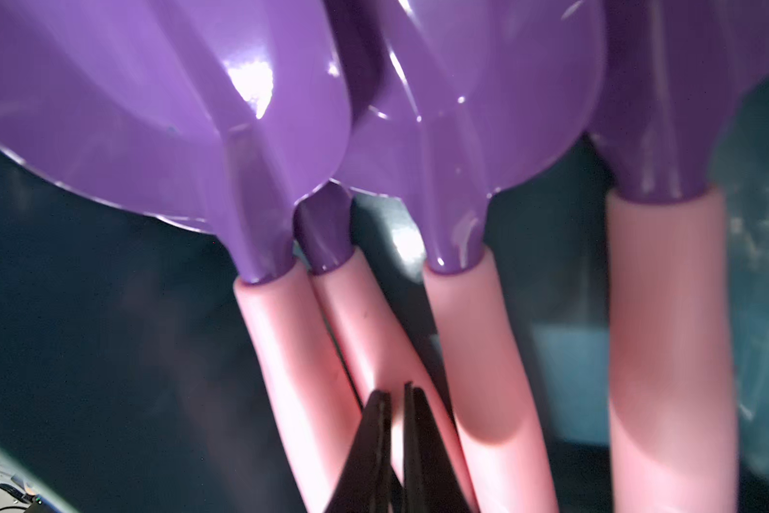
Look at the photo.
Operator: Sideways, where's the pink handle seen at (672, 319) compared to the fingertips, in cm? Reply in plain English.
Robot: The horizontal offset in the image from the tool tip to the pink handle seen at (672, 319) is 5 cm to the right.
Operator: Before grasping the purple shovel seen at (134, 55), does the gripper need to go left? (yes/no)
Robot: Yes
